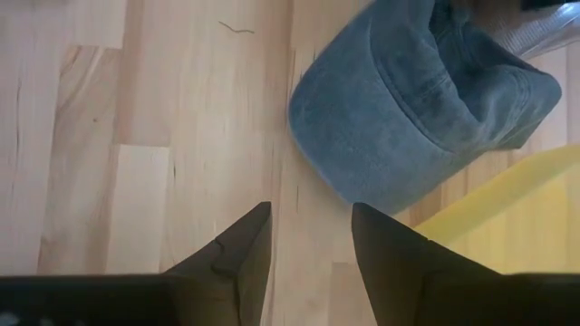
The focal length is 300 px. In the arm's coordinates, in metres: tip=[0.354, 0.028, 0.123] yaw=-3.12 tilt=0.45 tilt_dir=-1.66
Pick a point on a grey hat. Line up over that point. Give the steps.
Grey hat: pixel (415, 98)
Spot straight below the gripper: (292, 202)
Offset right in the image ~ 0.079 m
Offset up in the image ~ 0.070 m
Image right, in the arm's axes = (cos(yaw), sin(yaw)) = (cos(-3.12), sin(-3.12)) = (-1.000, -0.022)
Image up, in the arm's axes = (-sin(yaw), cos(yaw)) = (0.022, -1.000)
Move = offset right * image right + offset up * image up = 0.079 * (-1.000, -0.022) + 0.070 * (0.022, -1.000) = (-0.077, -0.072) m
Target = tip + move = (0.354, 0.028) + (-0.077, -0.072) = (0.277, -0.044) m
Length of the move = sqrt((-0.077)**2 + (-0.072)**2) = 0.105 m
Already lined up (within 0.02 m)? 0.105 >= 0.02, so no
